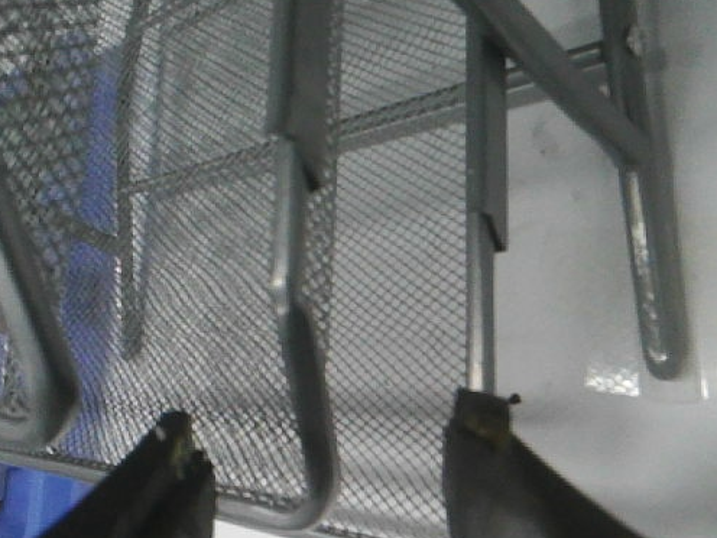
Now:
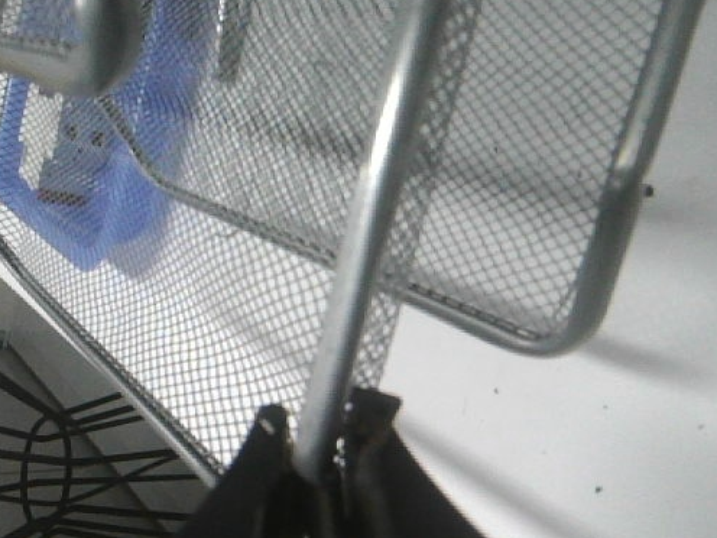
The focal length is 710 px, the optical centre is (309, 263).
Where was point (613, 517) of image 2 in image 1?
out of view
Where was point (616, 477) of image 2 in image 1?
out of view
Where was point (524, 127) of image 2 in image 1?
[396, 358]
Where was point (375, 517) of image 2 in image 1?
on the gripper
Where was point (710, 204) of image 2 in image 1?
[564, 401]
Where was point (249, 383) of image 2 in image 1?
out of view
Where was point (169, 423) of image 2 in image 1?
out of view
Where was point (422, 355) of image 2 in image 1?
out of view
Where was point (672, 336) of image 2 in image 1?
hidden
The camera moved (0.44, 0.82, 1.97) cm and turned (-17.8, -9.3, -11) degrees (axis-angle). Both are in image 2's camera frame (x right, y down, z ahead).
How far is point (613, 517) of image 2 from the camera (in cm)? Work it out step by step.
Match in image 1: out of view, so can't triangulate
Depth by eye ≈ 19.4 cm
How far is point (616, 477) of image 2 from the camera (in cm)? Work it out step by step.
Match in image 1: out of view, so can't triangulate
Depth by eye ≈ 19.5 cm
